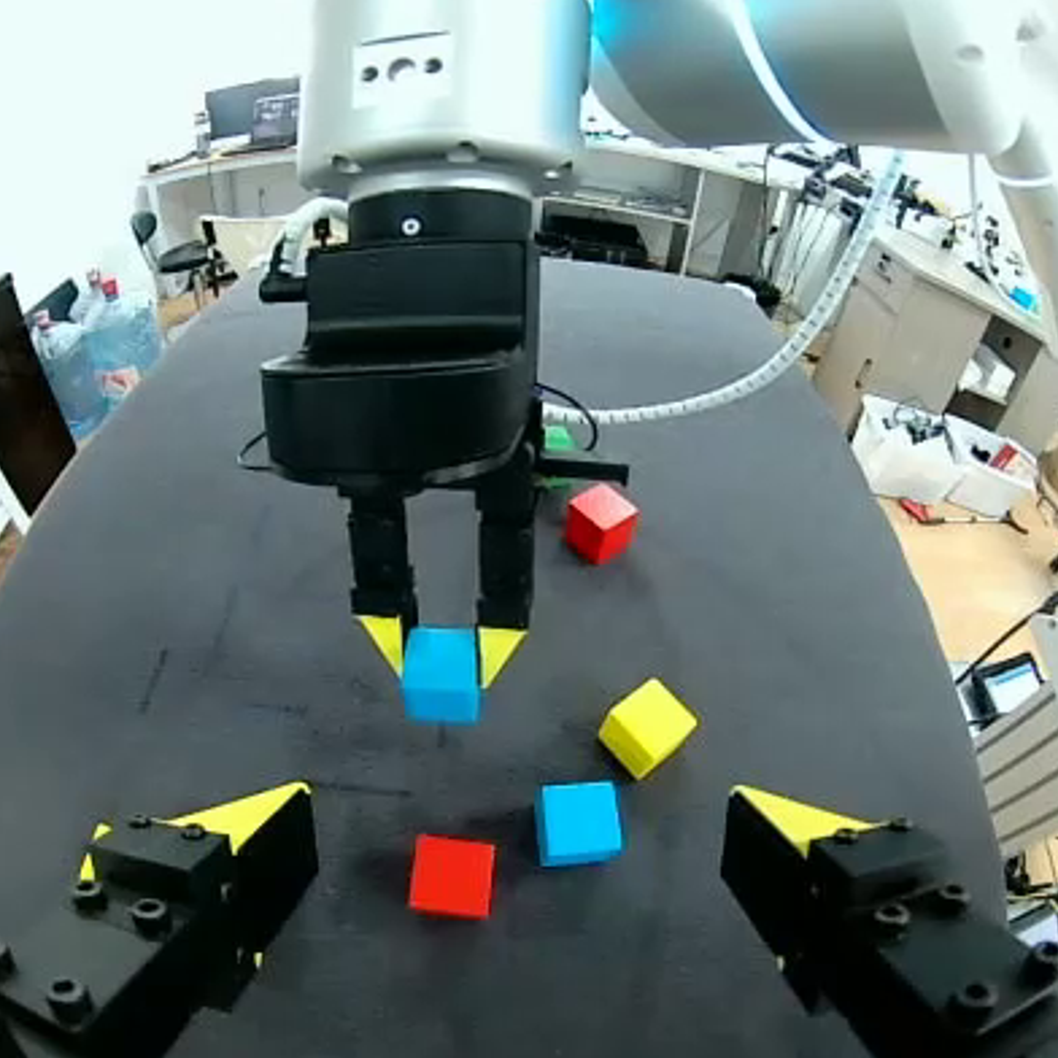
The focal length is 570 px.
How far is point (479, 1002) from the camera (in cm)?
18.9
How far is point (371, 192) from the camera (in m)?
0.14
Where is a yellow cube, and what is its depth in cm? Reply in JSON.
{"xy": [643, 730], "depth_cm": 24.3}
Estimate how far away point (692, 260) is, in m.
2.59
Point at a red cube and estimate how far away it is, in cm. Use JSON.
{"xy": [603, 519], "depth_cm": 32.1}
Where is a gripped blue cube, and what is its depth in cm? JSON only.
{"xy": [441, 667], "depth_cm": 23.2}
